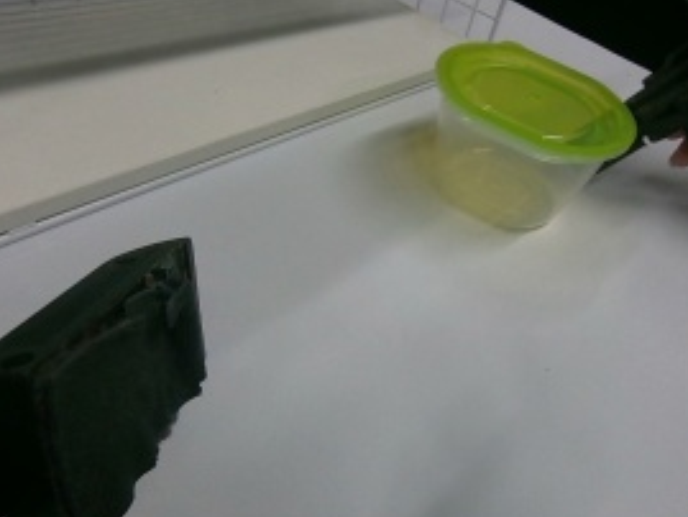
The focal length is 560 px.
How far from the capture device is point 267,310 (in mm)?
221

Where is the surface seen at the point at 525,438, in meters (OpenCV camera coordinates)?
(0.066, 0.066, 0.197)

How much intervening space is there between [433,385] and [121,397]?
152mm

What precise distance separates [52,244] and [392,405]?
0.144m

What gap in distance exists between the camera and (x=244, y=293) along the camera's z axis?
22.5cm

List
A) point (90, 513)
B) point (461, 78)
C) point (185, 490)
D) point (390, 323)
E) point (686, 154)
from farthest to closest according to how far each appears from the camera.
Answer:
point (686, 154), point (461, 78), point (390, 323), point (185, 490), point (90, 513)

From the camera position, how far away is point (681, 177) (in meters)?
0.362

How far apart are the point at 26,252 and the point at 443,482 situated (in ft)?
0.571

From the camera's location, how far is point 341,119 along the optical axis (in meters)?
0.330

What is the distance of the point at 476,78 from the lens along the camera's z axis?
0.297 metres

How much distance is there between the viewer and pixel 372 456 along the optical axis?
18.4cm

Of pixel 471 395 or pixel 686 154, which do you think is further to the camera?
pixel 686 154

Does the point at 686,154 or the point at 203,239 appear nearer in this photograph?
the point at 203,239

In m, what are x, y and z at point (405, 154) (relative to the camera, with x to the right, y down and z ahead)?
(0.036, -0.060, 0.317)

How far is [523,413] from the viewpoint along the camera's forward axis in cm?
20.5

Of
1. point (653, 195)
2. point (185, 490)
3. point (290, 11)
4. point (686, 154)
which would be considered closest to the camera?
point (185, 490)

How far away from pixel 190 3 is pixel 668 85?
0.301 meters

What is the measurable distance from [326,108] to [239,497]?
215 millimetres

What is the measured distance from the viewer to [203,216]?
0.253 m

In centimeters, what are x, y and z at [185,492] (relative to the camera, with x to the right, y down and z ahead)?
(-4.5, 6.8, 16.8)

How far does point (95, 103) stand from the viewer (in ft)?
0.896

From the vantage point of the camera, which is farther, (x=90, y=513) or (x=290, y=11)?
(x=290, y=11)

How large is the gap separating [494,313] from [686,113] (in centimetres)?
15.5
